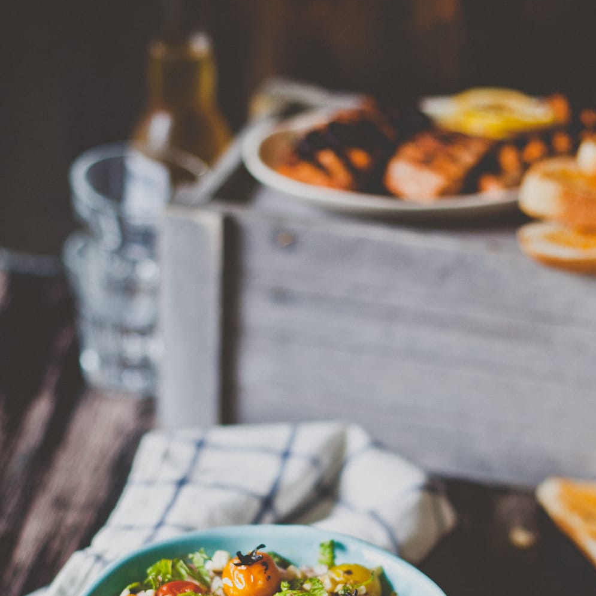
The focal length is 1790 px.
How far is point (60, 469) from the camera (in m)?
1.235
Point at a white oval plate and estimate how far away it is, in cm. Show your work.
Pixel: (353, 203)
Edges: (242, 148), (514, 208)
Size in pixels = sqrt((514 - 242)^2 + (208 - 148)^2) = 279 px
Real size: about 18.6 cm
Depth = focal length * real size / size in pixels = 1790 * 18.6 / 279 = 119.3 cm
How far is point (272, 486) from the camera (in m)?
1.101
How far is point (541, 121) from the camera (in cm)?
128.7
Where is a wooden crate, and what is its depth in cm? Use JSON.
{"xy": [450, 343], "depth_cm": 119.7}
